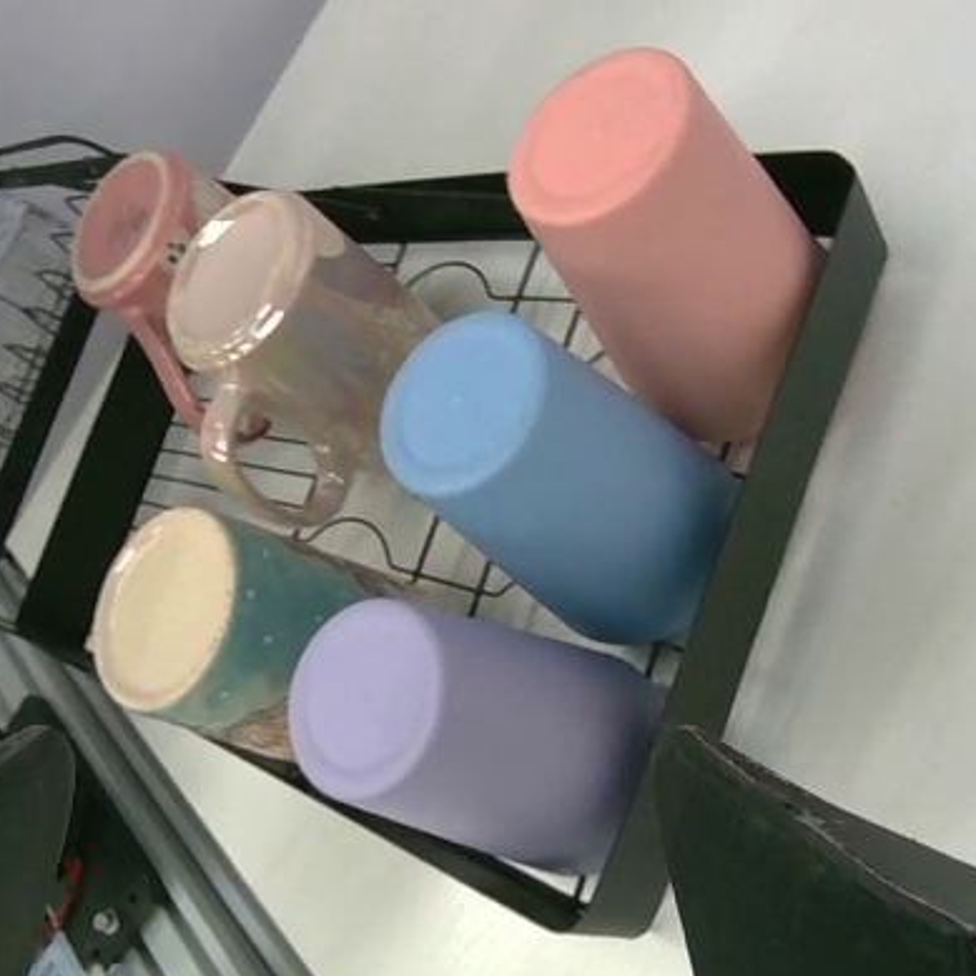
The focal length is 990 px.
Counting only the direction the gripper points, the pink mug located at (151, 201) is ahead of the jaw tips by 37.3 centimetres.
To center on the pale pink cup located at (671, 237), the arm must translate right.
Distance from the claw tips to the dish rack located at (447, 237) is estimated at 41.5 centimetres.
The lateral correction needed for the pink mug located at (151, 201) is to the left.
